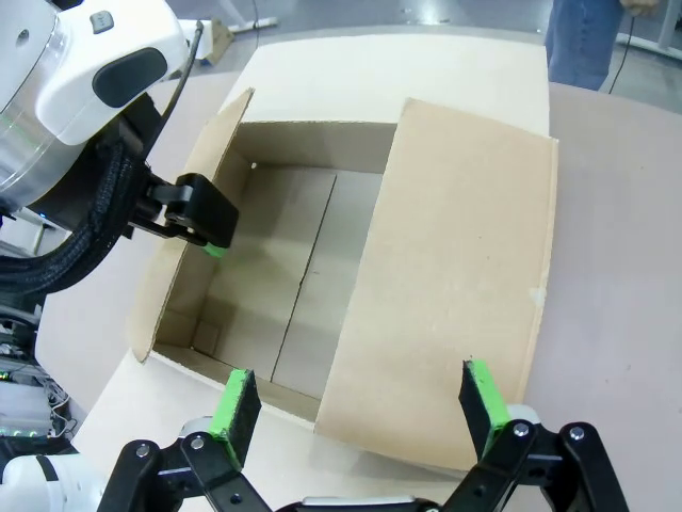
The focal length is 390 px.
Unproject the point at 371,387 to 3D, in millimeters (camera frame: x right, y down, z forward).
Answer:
(18, 73, 222)

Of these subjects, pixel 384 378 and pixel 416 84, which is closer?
pixel 384 378

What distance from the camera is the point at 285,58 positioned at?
396 millimetres

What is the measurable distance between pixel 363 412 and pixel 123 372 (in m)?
0.254

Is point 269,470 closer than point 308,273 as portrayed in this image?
Yes

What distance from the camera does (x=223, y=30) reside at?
1.928m

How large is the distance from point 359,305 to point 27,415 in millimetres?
2260

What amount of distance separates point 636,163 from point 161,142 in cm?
67.2

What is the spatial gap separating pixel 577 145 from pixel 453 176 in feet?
0.696

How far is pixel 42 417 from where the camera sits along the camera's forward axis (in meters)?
1.544

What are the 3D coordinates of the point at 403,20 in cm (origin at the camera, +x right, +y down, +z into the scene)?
(30.1, -119.6, 160.7)

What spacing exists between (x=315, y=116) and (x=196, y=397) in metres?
0.272

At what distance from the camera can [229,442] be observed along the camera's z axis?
100 mm

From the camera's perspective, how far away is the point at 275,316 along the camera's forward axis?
40.5cm

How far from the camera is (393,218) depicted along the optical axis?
0.244 metres

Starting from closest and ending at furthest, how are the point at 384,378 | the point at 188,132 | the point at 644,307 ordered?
1. the point at 384,378
2. the point at 644,307
3. the point at 188,132

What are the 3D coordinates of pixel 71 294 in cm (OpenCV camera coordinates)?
(-47.6, 5.2, 56.2)

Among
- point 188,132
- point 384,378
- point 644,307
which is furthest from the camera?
point 188,132

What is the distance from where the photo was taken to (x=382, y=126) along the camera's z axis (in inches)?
12.58

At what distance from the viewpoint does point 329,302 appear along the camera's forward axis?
15.37 inches

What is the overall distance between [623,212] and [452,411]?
274 mm

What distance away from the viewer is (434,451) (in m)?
0.209

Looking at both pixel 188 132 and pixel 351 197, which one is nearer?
pixel 351 197
